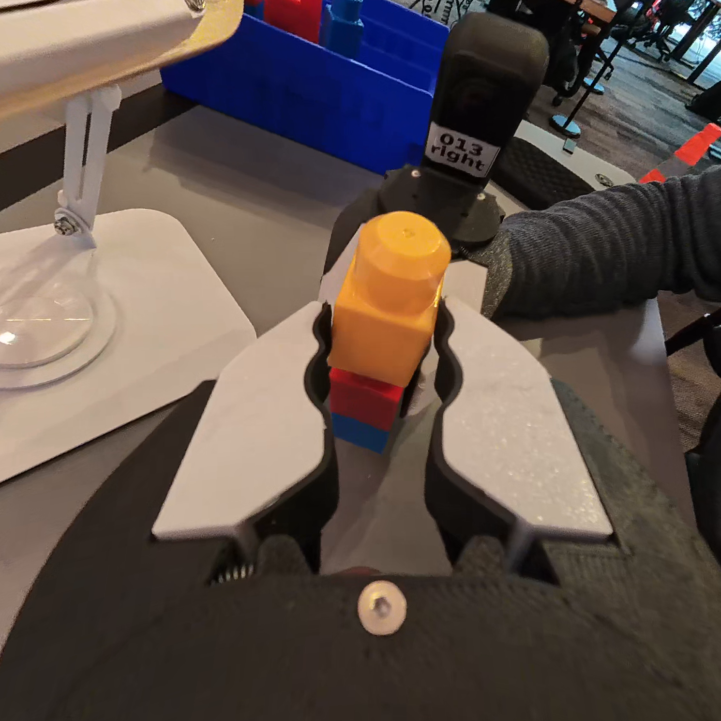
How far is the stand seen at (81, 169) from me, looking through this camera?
9.2 inches

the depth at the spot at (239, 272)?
12.4 inches

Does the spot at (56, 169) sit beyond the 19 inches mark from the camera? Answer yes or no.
no

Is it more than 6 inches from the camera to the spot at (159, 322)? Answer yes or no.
yes

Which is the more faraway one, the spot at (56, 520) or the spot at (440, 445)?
the spot at (56, 520)

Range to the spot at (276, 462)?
2.9 inches

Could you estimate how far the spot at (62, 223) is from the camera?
10.5 inches

